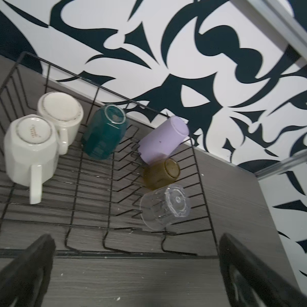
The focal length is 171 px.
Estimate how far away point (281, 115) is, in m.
0.612
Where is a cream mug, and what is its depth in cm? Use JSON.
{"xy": [60, 114], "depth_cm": 31.4}
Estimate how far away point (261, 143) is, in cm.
72.3
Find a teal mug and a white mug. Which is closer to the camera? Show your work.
Teal mug: at (104, 132), depth ≈ 34.4 cm
White mug: at (30, 151), depth ≈ 23.4 cm
Depths: 23.4 < 34.4
Answer: white mug
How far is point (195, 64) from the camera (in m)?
0.486
